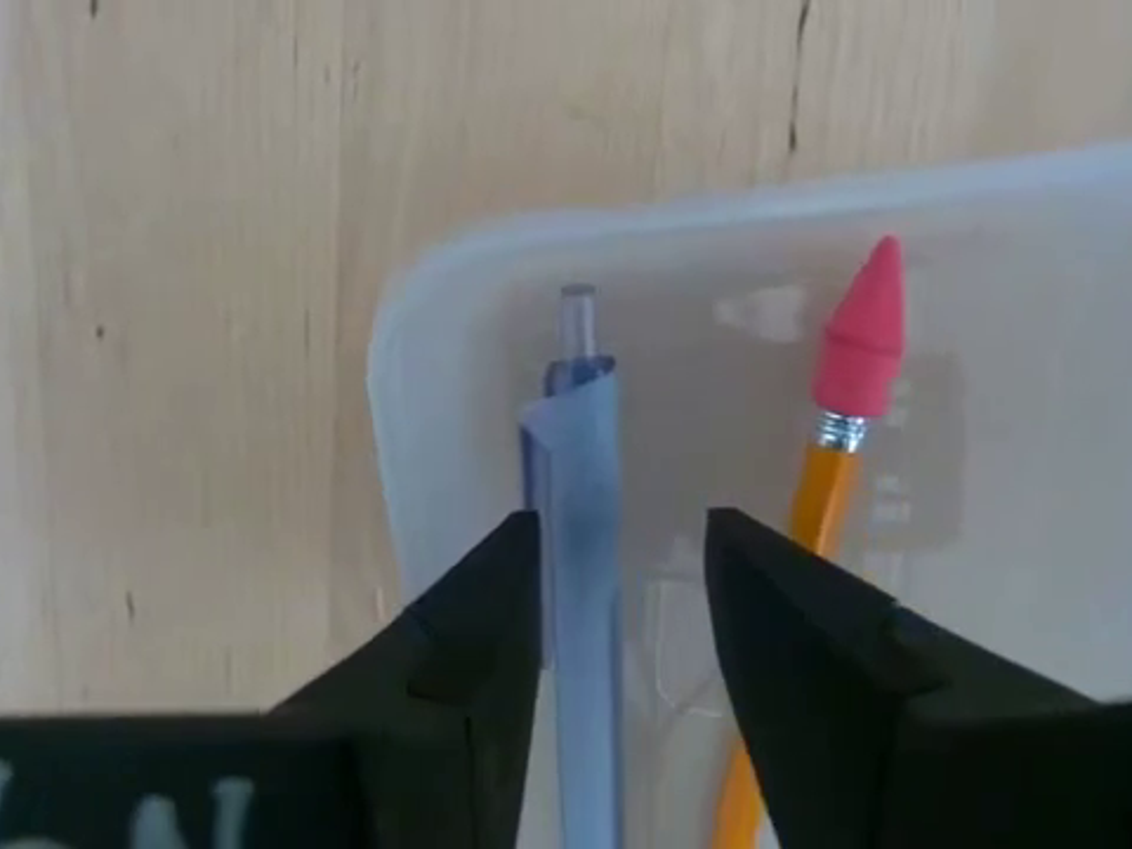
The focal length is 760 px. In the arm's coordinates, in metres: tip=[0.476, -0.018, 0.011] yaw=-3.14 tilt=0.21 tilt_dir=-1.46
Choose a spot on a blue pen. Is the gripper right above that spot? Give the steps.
Blue pen: at (578, 510)
Spot straight below the gripper: (622, 526)
Offset right in the image ≈ -0.007 m
Offset up in the image ≈ 0.004 m
Image right, in the arm's axes = (cos(yaw), sin(yaw)) = (cos(-3.14), sin(-3.14)) = (-1.000, -0.002)
Image up, in the arm's axes = (-sin(yaw), cos(yaw)) = (0.002, -1.000)
Move = offset right * image right + offset up * image up = -0.007 * (-1.000, -0.002) + 0.004 * (0.002, -1.000) = (0.007, -0.004) m
Goal = tip + move = (0.476, -0.018) + (0.007, -0.004) = (0.483, -0.022) m
Length of the move = sqrt(0.007^2 + (-0.004)^2) = 0.008 m
Lined up (within 0.02 m)? 0.008 < 0.02, so yes
